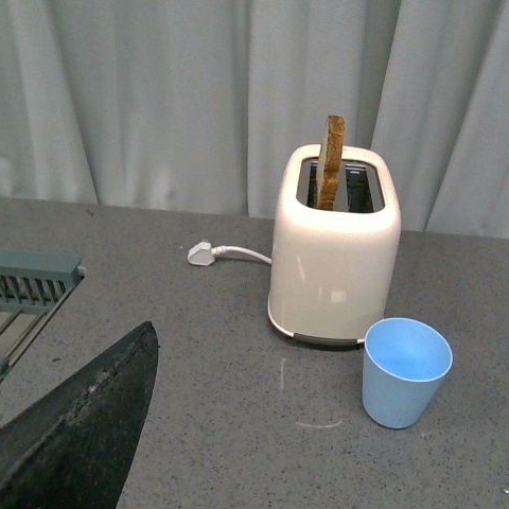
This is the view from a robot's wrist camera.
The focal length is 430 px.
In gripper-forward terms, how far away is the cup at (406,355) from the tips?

24.3cm in the pointing direction.

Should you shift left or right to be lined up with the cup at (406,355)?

Right, I think.

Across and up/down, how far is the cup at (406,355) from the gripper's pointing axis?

It's 10.6cm to the right and 22.9cm down in the gripper's frame.

